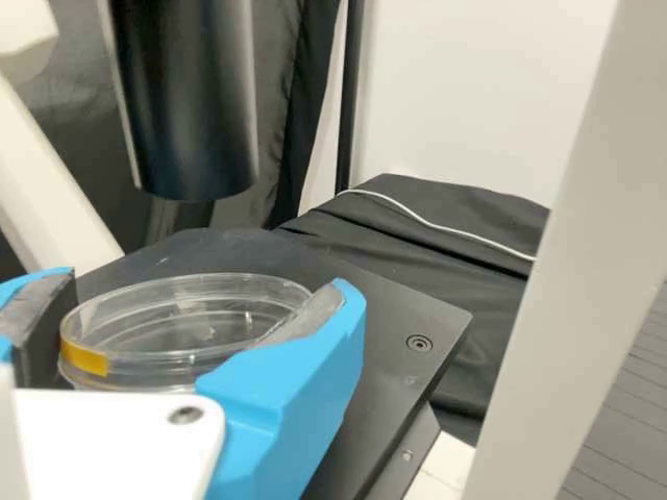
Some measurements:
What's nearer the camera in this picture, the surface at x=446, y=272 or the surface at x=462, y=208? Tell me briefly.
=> Should be the surface at x=446, y=272.
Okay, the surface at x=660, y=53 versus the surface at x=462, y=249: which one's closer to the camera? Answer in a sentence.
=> The nearer one is the surface at x=660, y=53.
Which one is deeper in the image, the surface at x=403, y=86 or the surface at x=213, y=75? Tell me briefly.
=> The surface at x=403, y=86.
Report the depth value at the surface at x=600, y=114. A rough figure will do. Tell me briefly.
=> Around 82 millimeters.
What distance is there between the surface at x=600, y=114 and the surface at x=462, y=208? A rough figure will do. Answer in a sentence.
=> That's roughly 692 millimeters.
